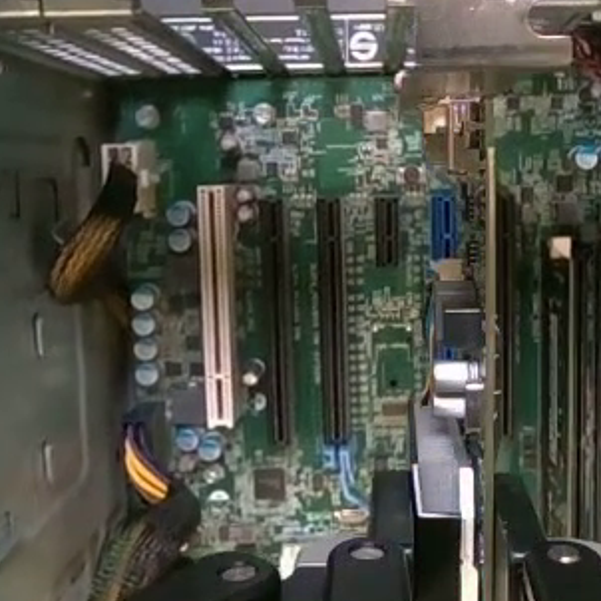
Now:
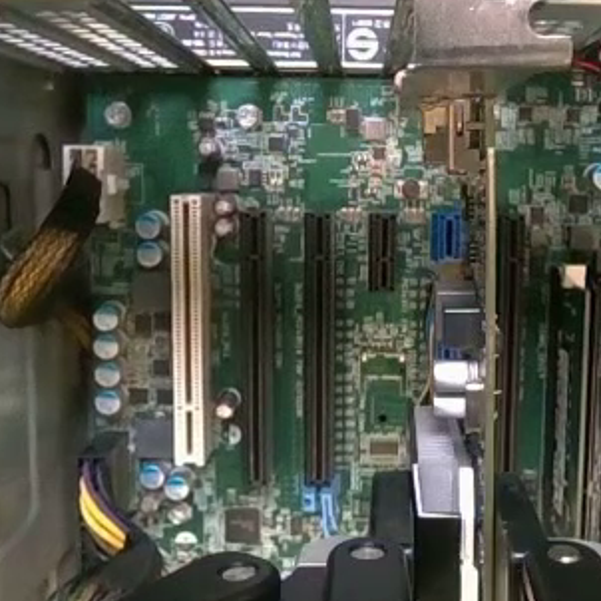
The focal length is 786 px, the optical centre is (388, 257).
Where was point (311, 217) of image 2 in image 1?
[322, 203]
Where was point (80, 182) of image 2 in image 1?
[119, 175]
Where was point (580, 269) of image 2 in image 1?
[565, 240]
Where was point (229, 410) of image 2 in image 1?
[255, 379]
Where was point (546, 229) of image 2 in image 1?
[535, 207]
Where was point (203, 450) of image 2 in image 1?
[233, 415]
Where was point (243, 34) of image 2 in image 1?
[257, 41]
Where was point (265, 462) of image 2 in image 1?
[288, 425]
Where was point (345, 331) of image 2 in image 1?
[356, 305]
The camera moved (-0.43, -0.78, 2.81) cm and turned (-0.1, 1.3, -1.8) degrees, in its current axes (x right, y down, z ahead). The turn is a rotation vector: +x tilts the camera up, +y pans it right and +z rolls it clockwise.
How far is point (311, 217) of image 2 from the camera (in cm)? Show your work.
Match in image 1: (322, 203)
Lens distortion: small
Without the rotation = (322, 203) rotated by (0.1, -1.3, 1.8) degrees = (306, 199)
Parallax in y = 199 - 217 = -18 px
Pixels from centre = 199 - 257 = -58 px
Depth = (focal length * move down - pixels from centre * move ahead) / parallax = (786 * (-0.78) - (-58) * 2.81) / (-18) = (-613.08 - (-162.98)) / (-18) = -450.1 / (-18) = 25.0 cm
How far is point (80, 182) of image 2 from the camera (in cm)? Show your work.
Match in image 1: (119, 175)
Lens distortion: small
Without the rotation = (119, 175) rotated by (0.1, -1.3, 1.8) degrees = (102, 164)
Parallax in x = 102 - 80 = 22 px
Pixels from centre = 102 - 388 = -286 px
Depth = (focal length * move right - pixels from centre * move ahead) / parallax = (786 * (-0.43) - (-286) * 2.81) / 22 = (-337.98 - (-803.66)) / 22 = 465.68 / 22 = 21.2 cm
